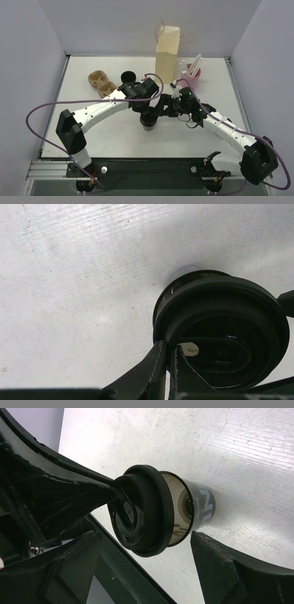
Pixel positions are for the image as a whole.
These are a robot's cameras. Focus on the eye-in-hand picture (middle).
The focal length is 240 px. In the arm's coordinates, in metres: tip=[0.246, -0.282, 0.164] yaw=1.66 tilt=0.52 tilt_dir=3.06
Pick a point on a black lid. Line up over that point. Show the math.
Black lid: at (238, 310)
Spot straight below the gripper: (162, 291)
Error right in the picture ≈ 0.038 m
Error up in the picture ≈ 0.029 m (as if seen from straight overhead; perspective puts the point's pixel below the landing spot)
Picture right, in the arm's axes = (cos(yaw), sin(yaw)) = (cos(1.66), sin(1.66)) = (-0.089, 0.996)
Picture up, in the arm's axes = (-sin(yaw), cos(yaw)) = (-0.996, -0.089)
Move = error right × picture right + error up × picture up = 0.038 × (-0.089, 0.996) + 0.029 × (-0.996, -0.089) = (-0.032, 0.035) m
New position = tip + move = (0.246, -0.282) + (-0.032, 0.035) = (0.214, -0.247) m
Distance to move = √((-0.032)² + 0.035²) = 0.047 m
Lined up already (within 0.02 m)? 0.047 ≥ 0.02, so no
